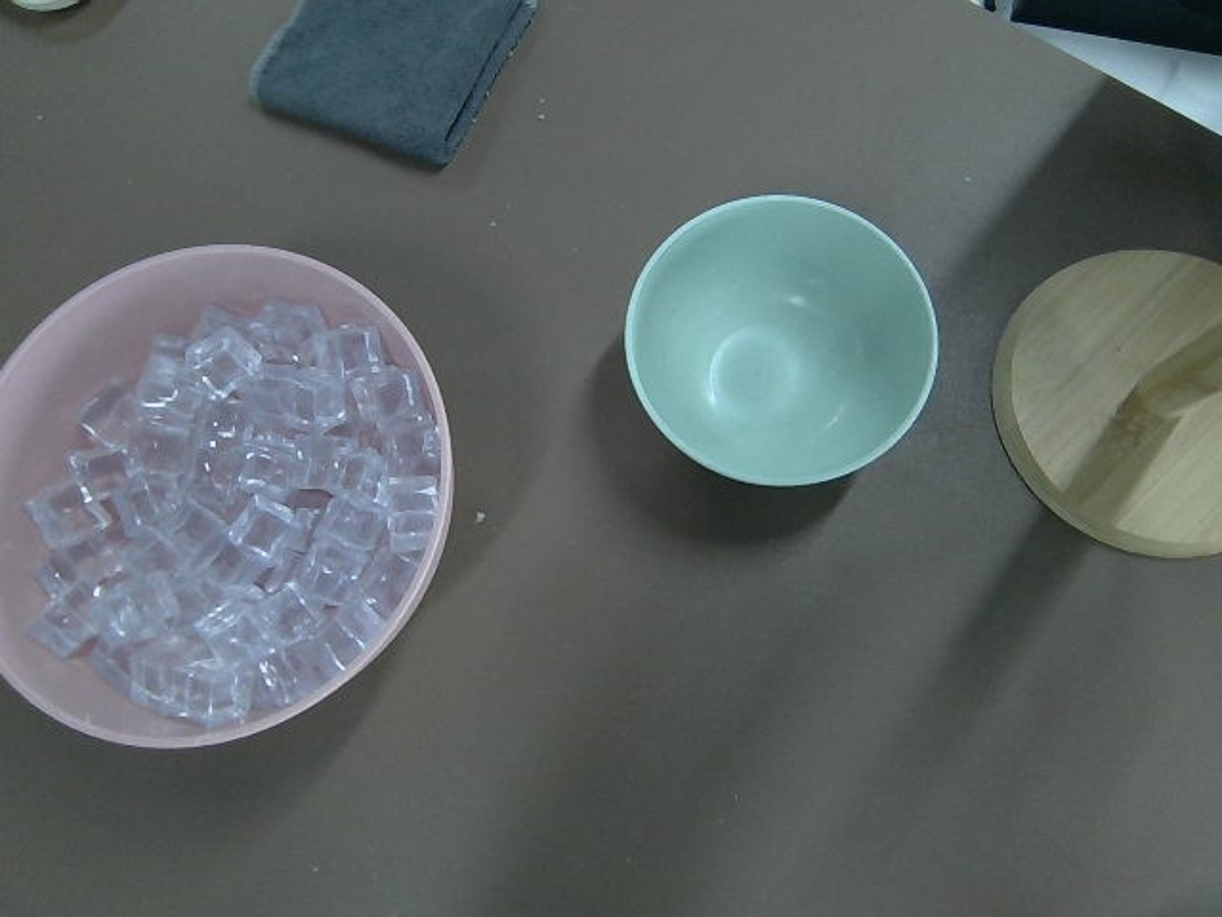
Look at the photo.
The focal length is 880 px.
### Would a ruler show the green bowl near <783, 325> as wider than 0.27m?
no

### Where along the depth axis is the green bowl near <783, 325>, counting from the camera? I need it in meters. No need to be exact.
0.43m

